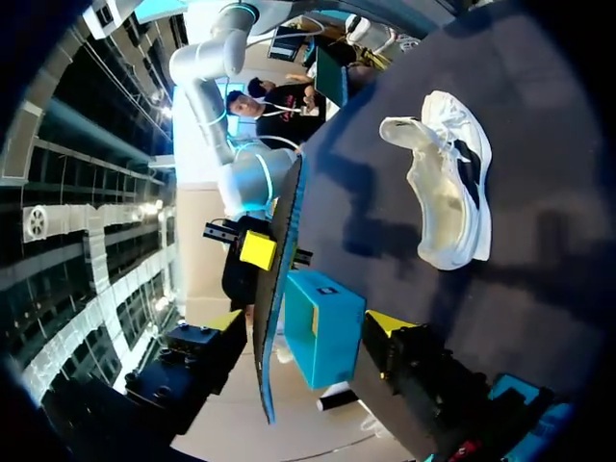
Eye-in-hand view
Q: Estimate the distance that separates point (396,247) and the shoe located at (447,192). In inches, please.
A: 7.5 in.
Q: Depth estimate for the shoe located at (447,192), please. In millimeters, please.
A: 256 mm.
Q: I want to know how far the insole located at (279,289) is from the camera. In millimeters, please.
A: 128 mm.
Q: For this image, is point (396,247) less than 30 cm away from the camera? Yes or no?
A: No.
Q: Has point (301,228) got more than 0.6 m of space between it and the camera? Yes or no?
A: Yes.
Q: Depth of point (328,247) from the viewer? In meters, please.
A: 0.757 m.
